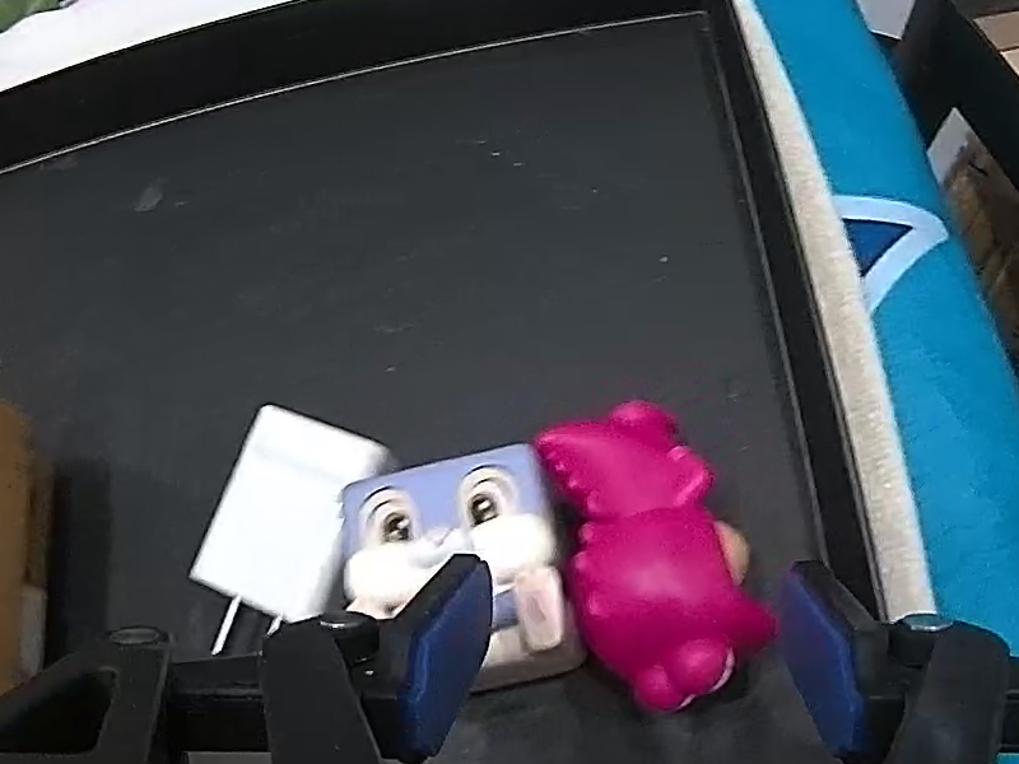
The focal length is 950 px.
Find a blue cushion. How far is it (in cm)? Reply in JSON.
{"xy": [926, 374], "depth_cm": 23.5}
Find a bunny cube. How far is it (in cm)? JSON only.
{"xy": [443, 529], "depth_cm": 18.7}
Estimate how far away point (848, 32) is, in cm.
29.6
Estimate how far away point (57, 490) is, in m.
0.241
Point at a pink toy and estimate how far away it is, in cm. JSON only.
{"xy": [647, 568], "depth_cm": 18.4}
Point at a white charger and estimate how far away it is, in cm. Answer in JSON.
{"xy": [285, 529], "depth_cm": 21.2}
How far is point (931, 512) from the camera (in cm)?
21.6
